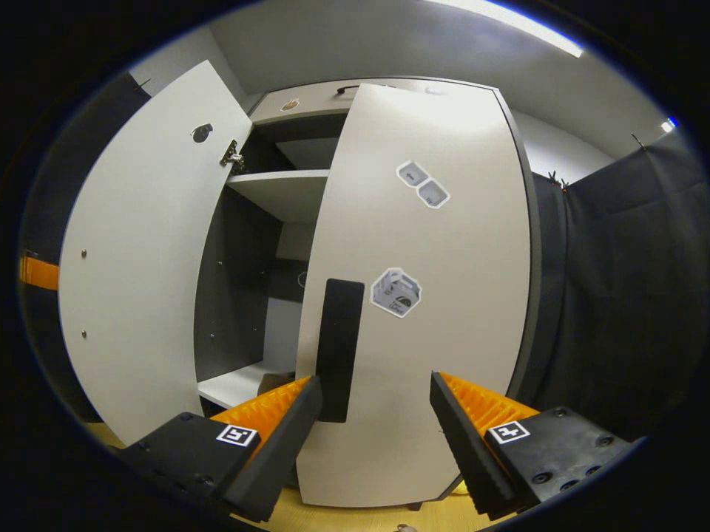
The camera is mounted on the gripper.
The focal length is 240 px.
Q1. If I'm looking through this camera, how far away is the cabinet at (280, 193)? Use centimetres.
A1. 43.4 centimetres

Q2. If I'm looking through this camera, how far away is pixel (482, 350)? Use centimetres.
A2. 20.4 centimetres

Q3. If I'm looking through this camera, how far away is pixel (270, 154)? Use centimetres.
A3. 48.8 centimetres

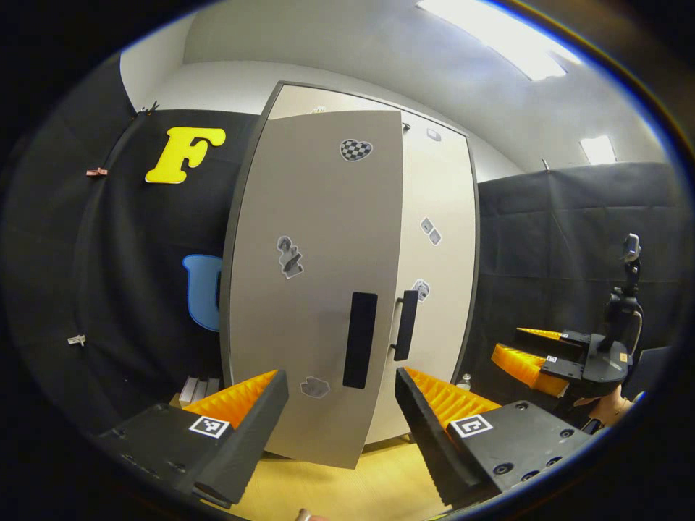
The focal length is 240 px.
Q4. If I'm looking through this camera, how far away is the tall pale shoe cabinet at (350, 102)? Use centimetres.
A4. 44.8 centimetres

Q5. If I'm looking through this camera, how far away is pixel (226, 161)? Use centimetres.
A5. 80.4 centimetres

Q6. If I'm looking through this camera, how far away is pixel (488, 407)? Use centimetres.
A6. 7.6 centimetres

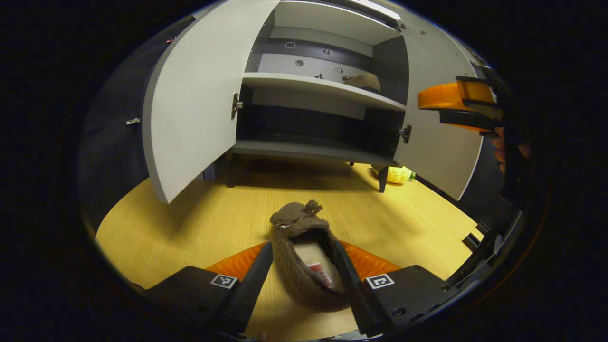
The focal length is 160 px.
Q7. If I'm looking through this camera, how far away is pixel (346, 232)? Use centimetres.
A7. 28.7 centimetres

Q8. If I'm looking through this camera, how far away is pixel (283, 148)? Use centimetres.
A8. 36.0 centimetres

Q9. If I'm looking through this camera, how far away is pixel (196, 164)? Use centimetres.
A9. 16.7 centimetres

